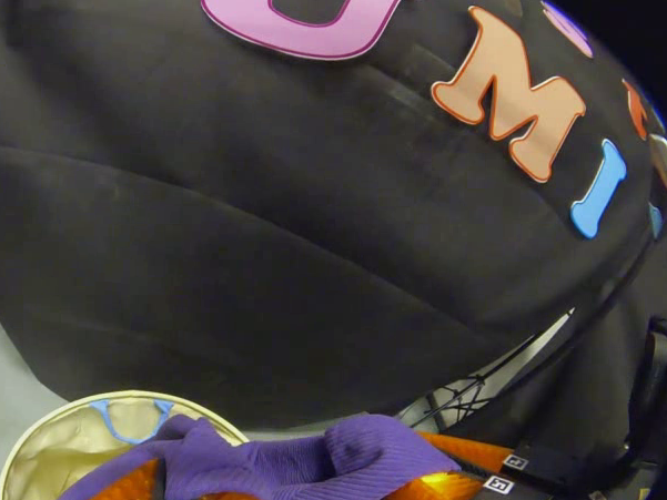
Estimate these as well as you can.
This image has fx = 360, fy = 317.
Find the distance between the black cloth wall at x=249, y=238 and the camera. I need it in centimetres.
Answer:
52.7 centimeters.
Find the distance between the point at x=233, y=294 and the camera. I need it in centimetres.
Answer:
56.6 centimeters.
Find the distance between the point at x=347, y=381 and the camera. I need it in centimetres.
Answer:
74.2 centimeters.
